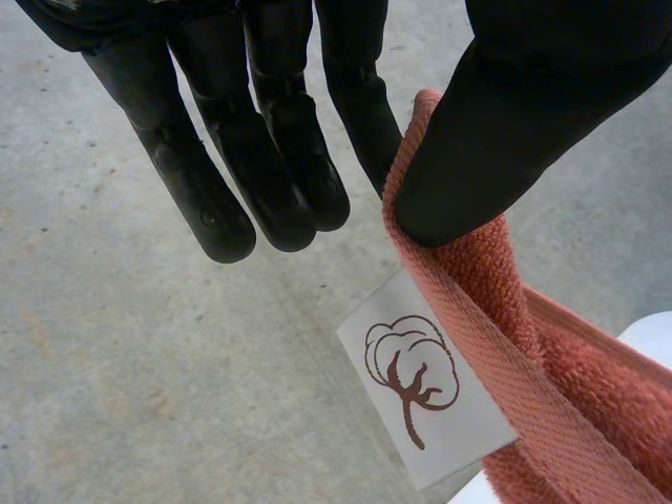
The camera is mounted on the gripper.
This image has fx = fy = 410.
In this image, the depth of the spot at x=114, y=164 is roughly 722 mm.
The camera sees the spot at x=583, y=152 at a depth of 1011 mm.
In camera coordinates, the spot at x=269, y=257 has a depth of 743 mm.
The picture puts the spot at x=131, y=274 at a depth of 678 mm.
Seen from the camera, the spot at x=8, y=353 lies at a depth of 606 mm.
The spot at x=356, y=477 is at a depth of 676 mm.
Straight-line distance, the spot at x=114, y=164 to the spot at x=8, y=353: 341 mm.
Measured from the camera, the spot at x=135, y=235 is 697 mm away.
